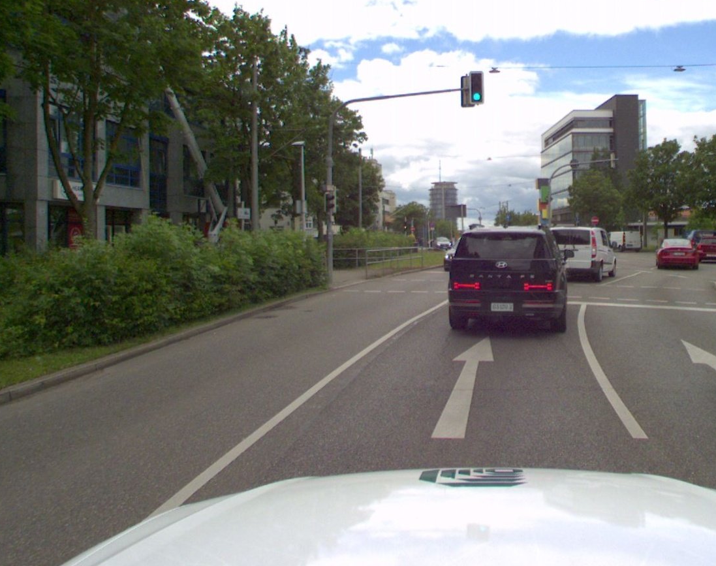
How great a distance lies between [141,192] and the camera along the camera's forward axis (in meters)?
32.1

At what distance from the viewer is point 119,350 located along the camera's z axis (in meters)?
9.67

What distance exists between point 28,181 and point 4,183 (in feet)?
2.54

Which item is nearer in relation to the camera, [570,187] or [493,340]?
[493,340]

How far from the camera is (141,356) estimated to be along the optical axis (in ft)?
32.0

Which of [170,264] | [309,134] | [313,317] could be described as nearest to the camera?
[170,264]

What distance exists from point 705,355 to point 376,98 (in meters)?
14.4

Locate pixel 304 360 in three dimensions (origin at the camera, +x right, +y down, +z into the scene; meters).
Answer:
(-0.61, 0.94, 8.32)

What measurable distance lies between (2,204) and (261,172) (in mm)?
13420

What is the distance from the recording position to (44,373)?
8.23 meters

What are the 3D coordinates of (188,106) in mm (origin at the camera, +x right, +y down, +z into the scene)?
(-9596, -10276, 38311)

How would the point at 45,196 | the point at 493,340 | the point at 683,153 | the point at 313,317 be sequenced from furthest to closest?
the point at 683,153, the point at 45,196, the point at 313,317, the point at 493,340

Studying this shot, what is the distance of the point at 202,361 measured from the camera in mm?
9003

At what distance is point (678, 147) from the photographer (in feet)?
168

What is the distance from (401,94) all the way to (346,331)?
36.3 ft

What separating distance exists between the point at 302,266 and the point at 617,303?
27.2 ft

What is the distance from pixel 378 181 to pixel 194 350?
62.8 meters

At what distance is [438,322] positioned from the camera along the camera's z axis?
11.1 metres

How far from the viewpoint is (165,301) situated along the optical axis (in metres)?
11.3

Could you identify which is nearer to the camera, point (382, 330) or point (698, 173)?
point (382, 330)

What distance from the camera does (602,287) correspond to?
18.1 meters

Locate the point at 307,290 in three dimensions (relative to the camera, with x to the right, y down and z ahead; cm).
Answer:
(-125, 16, 1784)

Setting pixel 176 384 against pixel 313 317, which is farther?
pixel 313 317
